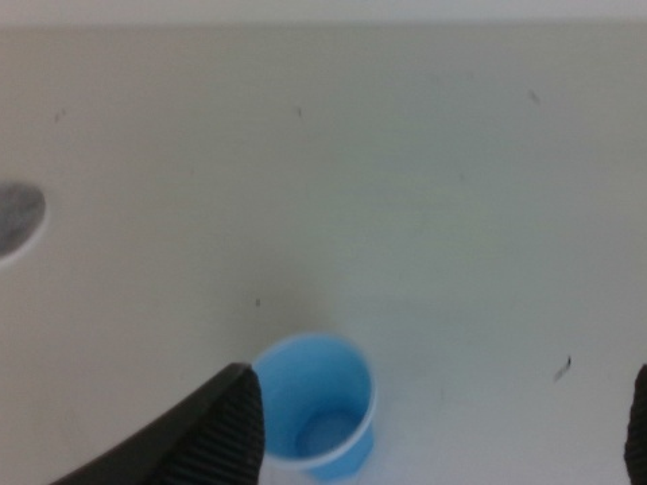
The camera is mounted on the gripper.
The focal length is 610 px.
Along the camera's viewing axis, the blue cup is 35 cm out.
